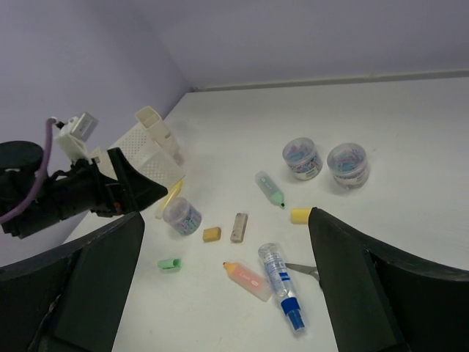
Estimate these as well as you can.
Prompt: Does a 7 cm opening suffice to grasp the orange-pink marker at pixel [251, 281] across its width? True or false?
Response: True.

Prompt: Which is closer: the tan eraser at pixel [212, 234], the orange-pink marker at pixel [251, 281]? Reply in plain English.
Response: The closer one is the orange-pink marker.

